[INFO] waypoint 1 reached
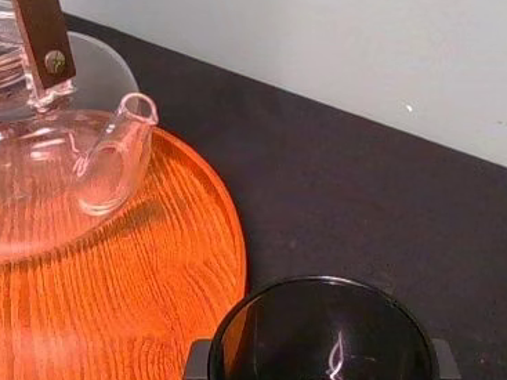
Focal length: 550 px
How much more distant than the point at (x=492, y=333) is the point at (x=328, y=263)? 42 mm
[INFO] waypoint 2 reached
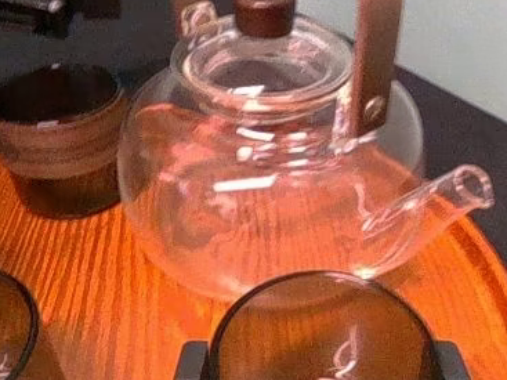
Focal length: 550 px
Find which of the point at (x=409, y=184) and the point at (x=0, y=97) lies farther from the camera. the point at (x=0, y=97)
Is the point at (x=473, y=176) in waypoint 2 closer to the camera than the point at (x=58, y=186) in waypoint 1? yes
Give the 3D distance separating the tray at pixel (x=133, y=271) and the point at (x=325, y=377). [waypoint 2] 117 mm
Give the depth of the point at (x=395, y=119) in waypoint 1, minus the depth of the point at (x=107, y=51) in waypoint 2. -118 mm
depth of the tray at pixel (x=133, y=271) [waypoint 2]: 276 mm
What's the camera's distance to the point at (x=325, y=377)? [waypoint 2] 203 mm
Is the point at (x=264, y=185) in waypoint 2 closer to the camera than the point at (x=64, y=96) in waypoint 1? yes
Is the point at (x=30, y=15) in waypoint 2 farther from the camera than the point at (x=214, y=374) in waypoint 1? yes
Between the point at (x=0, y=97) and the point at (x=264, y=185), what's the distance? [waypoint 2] 170 mm
